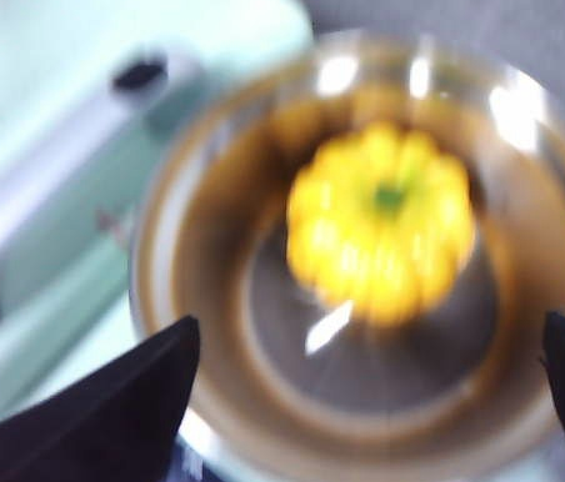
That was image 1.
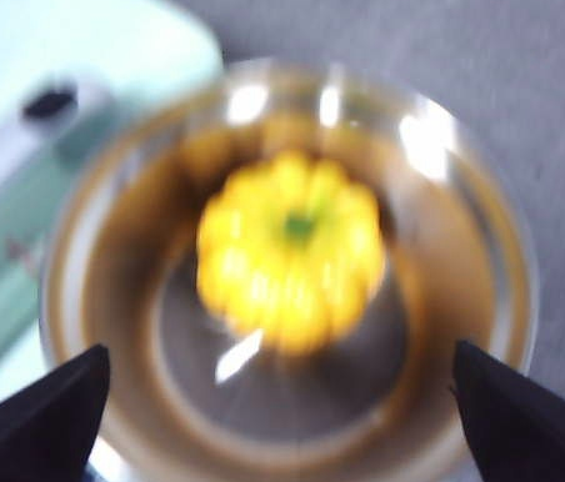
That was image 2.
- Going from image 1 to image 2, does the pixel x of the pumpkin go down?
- Yes
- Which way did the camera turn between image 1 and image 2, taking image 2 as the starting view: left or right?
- Left
